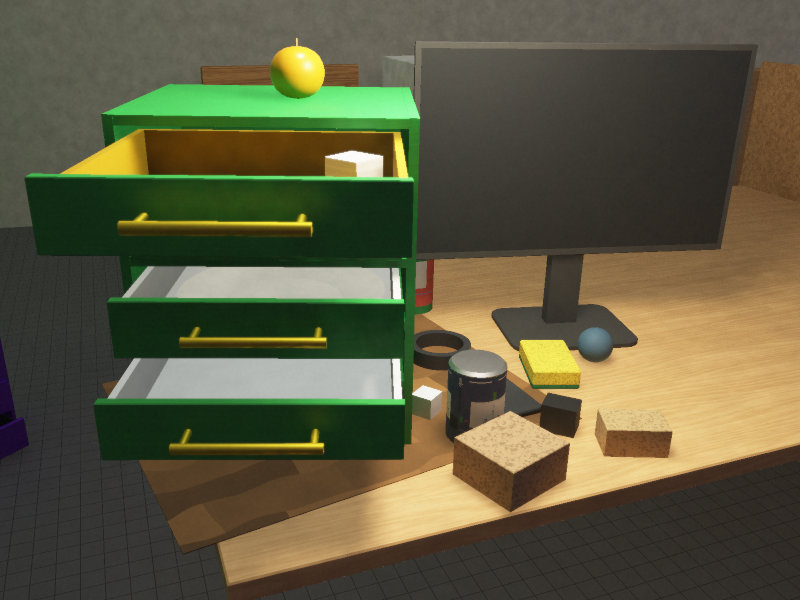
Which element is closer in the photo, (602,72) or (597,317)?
(602,72)

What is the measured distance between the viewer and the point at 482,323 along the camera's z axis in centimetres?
134.2

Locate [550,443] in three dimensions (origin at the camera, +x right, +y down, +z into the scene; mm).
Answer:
(176, 168, 888)

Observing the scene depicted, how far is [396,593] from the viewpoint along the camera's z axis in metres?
1.692

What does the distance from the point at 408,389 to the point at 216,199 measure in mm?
419

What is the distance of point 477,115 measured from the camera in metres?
1.156

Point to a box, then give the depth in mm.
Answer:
[510,460], 854 mm

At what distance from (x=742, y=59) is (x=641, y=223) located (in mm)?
293

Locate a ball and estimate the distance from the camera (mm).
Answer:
(595, 344), 1175 mm

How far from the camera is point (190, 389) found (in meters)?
0.906

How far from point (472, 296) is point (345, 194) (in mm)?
875

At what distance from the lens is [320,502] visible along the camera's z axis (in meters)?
0.861

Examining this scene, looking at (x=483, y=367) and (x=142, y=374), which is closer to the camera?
(x=142, y=374)

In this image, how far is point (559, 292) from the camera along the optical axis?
1302mm

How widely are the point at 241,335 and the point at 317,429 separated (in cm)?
13.0

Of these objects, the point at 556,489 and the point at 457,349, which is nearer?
the point at 556,489

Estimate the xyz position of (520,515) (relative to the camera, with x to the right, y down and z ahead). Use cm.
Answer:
(13.6, 24.3, 85.5)

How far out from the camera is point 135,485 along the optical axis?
2043 millimetres

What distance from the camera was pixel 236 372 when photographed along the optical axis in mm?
949
